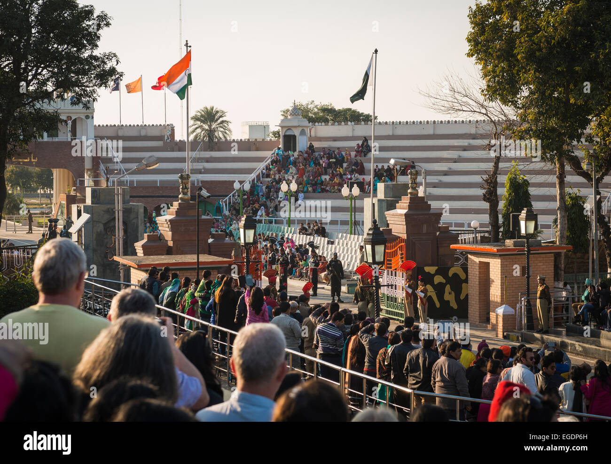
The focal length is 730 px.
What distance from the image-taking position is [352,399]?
8859 millimetres

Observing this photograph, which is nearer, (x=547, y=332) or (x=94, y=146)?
(x=547, y=332)

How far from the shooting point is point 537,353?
1059cm

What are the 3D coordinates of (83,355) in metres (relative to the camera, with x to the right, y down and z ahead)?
(-1.02, 0.57, 3.34)

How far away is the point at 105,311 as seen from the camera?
13234 mm

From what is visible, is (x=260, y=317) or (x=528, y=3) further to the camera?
(x=528, y=3)

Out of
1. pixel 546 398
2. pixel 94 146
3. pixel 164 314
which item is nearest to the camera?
pixel 546 398

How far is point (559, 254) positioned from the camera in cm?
2200

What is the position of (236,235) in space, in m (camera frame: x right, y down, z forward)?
(-3.12, 0.17, 32.84)

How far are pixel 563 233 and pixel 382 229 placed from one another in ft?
27.2

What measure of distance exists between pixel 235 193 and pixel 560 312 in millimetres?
29674

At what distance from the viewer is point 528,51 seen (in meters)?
21.4

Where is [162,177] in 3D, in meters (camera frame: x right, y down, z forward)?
(-9.69, -3.70, 49.31)

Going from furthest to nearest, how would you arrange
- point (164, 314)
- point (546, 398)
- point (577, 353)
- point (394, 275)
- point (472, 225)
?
1. point (472, 225)
2. point (394, 275)
3. point (577, 353)
4. point (164, 314)
5. point (546, 398)

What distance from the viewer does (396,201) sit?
939 inches

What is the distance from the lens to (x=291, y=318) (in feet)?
31.2

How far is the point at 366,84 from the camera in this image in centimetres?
3447

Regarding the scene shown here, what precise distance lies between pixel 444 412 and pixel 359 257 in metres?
22.2

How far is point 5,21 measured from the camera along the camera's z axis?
1969 cm

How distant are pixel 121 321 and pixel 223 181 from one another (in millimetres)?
45583

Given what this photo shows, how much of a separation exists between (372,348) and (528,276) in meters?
8.79

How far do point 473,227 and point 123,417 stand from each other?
2406 centimetres

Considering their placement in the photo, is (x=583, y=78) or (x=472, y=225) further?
(x=472, y=225)
